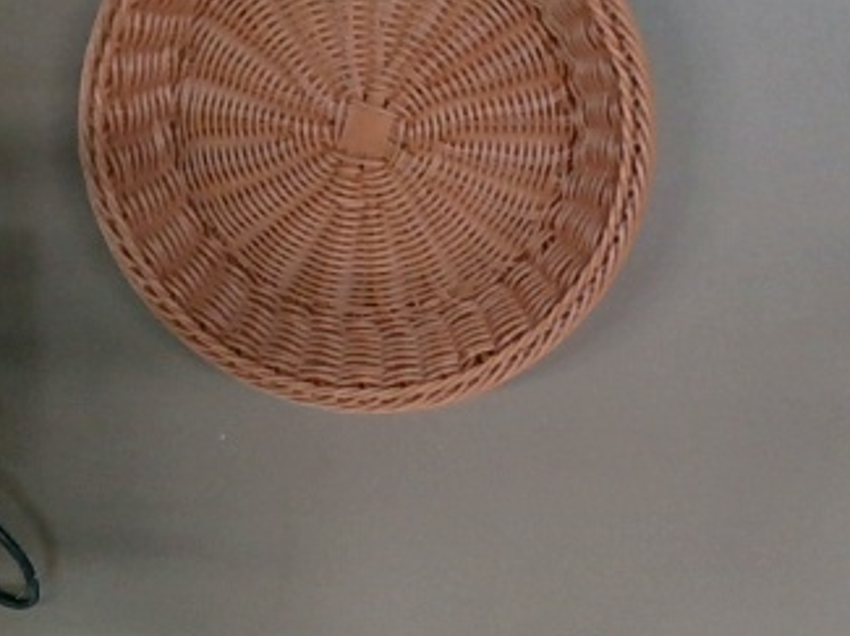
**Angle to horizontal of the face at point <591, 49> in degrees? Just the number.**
62

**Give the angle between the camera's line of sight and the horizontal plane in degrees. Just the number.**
71

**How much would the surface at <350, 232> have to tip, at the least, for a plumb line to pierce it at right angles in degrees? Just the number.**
2

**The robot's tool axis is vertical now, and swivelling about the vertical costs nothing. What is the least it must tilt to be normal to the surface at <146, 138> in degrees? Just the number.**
54

